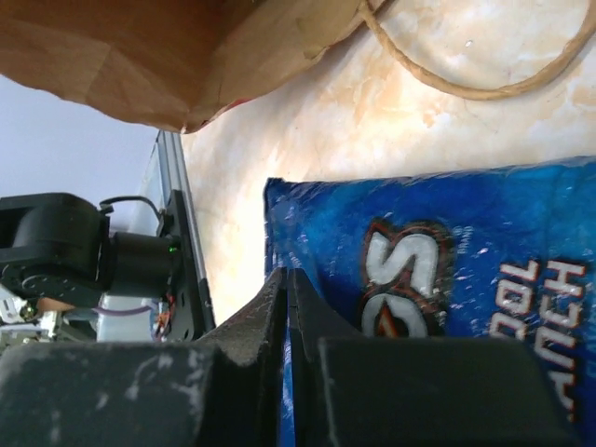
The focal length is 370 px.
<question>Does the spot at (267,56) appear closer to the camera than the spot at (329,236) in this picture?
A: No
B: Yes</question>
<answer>A</answer>
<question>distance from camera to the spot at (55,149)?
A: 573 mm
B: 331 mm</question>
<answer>A</answer>
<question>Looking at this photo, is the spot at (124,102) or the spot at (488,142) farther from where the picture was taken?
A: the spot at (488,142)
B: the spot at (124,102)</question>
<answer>B</answer>
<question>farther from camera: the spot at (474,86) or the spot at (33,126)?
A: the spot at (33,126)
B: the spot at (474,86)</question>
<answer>A</answer>
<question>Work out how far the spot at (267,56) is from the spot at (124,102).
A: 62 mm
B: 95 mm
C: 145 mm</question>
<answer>B</answer>
